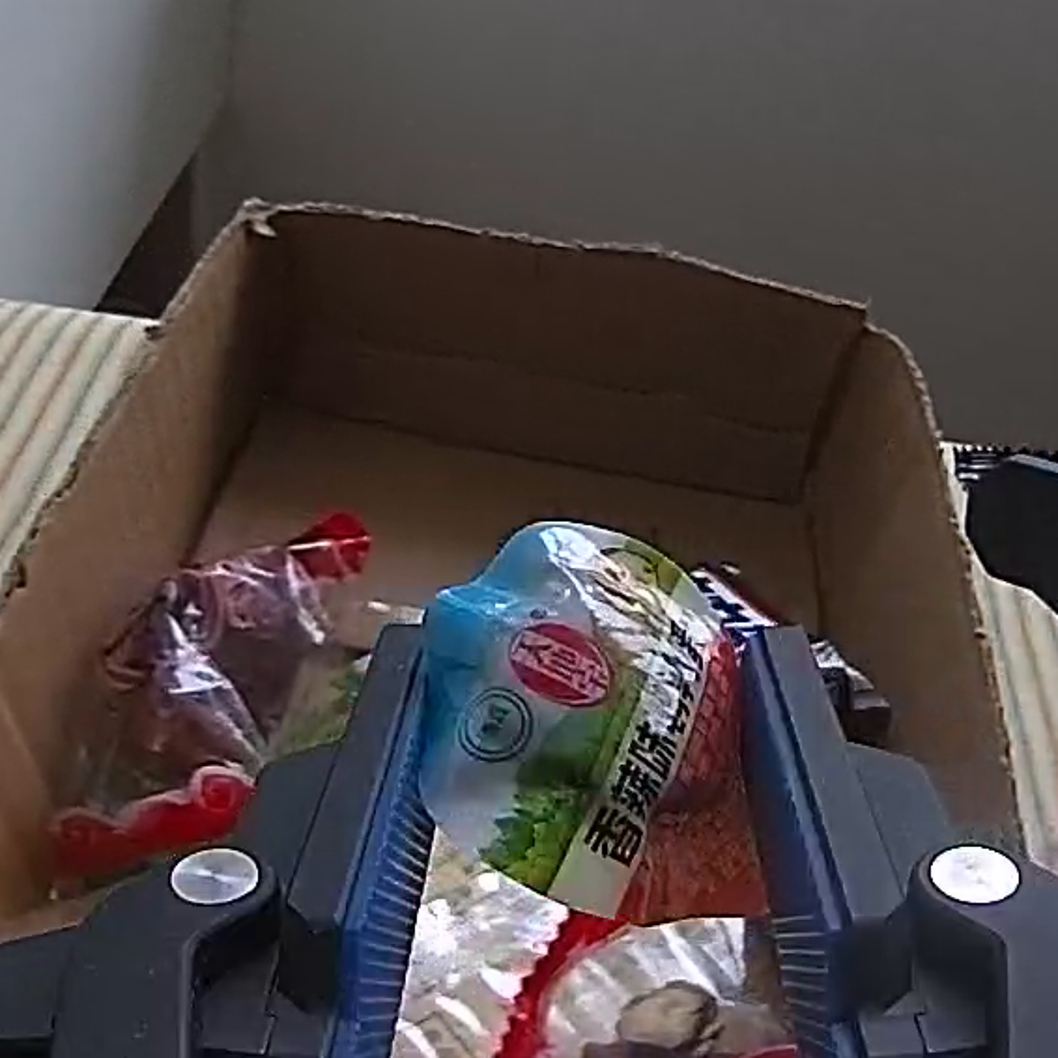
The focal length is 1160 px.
Q1. How broad is the green-and-white snack pouch?
A1. 3.0 centimetres

Q2. What's the camera's distance to the green-and-white snack pouch?
A2. 9.8 centimetres

Q3. What's the range from the camera to the cardboard box?
A3. 27.7 centimetres

